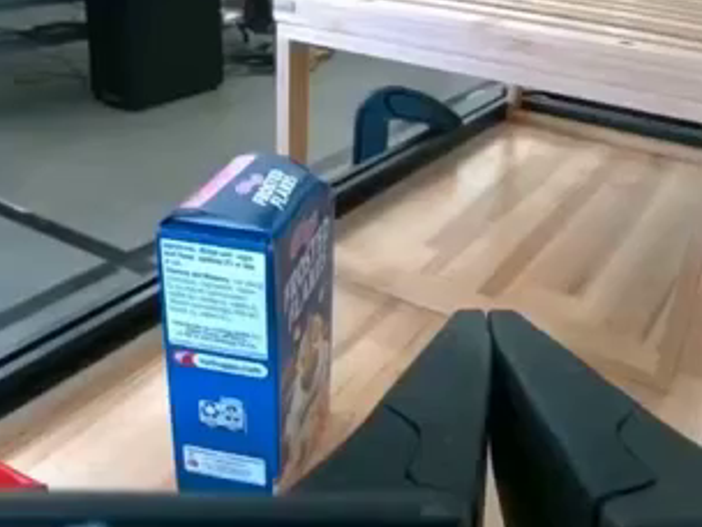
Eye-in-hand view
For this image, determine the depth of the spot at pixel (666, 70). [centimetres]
31.0 cm
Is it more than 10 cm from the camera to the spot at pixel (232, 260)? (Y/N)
Y
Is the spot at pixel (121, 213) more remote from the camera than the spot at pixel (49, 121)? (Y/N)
N
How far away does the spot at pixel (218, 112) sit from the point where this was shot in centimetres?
351.5 cm
